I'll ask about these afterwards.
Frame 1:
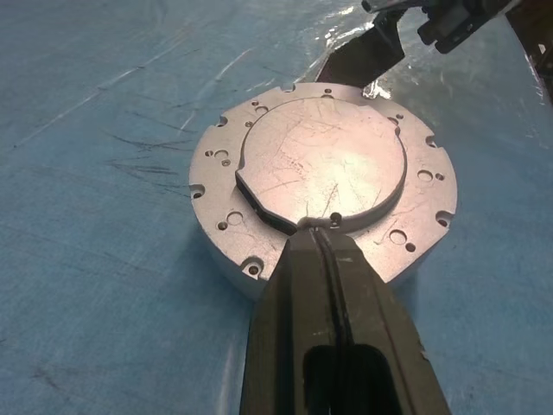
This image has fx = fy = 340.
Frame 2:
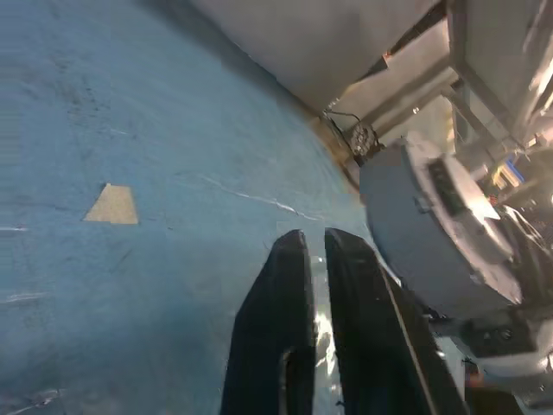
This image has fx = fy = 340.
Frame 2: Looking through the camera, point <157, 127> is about 251 millimeters away.
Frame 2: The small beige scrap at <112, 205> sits 169 millimeters from the camera.
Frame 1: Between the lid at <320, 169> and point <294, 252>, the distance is 40 millimeters.
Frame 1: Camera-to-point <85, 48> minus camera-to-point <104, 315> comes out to 126 millimeters.
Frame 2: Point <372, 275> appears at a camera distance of 73 millimeters.
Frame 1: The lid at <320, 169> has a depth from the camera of 117 millimeters.
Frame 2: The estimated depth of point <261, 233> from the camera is 279 millimeters.
